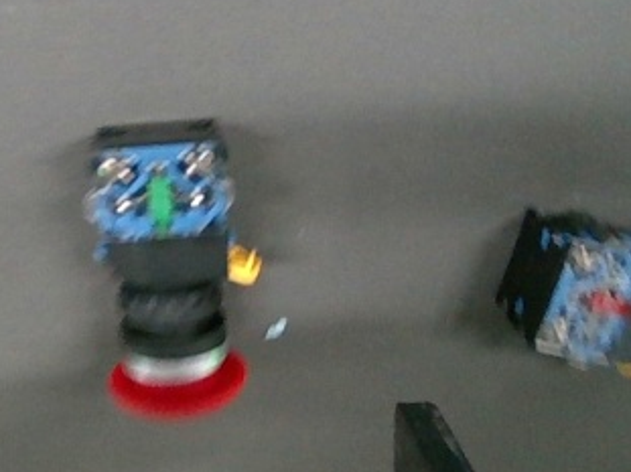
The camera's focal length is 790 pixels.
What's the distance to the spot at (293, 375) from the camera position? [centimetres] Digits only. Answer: 25.3
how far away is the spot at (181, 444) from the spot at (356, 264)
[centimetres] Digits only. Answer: 8.1
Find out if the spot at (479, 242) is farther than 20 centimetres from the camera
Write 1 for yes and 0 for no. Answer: 1
